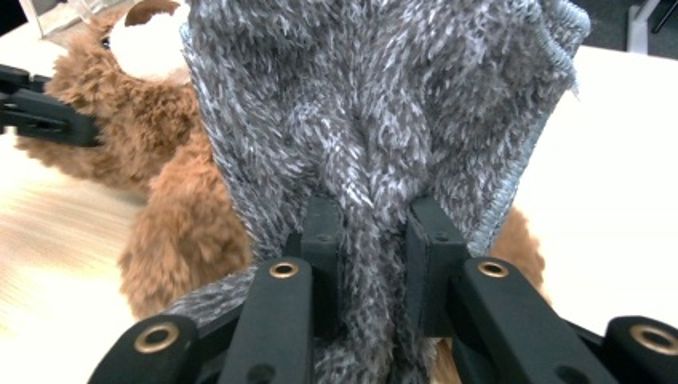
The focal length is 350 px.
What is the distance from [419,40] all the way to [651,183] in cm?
30.0

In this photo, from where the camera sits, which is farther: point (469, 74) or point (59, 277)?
point (59, 277)

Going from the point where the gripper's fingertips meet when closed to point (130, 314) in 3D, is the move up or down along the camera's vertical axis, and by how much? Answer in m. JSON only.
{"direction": "down", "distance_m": 0.074}

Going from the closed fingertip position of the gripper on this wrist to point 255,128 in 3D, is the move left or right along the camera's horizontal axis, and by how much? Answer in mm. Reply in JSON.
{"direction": "left", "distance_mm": 31}

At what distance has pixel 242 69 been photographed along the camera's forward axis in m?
0.090

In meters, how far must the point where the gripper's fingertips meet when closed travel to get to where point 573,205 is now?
0.227

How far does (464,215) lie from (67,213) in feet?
1.007

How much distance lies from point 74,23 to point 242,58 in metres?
0.542

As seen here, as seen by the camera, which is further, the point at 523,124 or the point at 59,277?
the point at 59,277

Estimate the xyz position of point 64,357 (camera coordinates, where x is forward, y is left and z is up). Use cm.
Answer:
(21.1, 16.7, -10.1)

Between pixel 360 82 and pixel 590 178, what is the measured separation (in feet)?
0.902

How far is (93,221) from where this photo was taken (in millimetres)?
270

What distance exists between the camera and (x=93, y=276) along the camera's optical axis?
0.242 m

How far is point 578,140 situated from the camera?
0.304 meters

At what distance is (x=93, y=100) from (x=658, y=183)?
16.07 inches

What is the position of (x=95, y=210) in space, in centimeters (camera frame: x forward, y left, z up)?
(27.6, 19.5, -1.5)

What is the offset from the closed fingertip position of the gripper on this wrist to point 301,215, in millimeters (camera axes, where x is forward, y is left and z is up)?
(-15, 19, 0)

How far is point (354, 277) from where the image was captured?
86 millimetres

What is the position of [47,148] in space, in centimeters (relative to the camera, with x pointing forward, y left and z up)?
(22.4, 18.9, 2.8)

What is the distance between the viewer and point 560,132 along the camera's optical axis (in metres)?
0.311

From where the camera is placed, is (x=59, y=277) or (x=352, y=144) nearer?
(x=352, y=144)

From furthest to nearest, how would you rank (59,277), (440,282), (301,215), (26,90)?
(59,277) → (26,90) → (301,215) → (440,282)

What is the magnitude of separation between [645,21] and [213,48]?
6.965 ft

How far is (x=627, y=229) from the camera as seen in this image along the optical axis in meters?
0.249

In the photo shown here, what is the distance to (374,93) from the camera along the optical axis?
0.285ft

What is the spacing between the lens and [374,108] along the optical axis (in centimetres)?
8.7

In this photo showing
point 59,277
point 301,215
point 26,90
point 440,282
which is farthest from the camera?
point 59,277
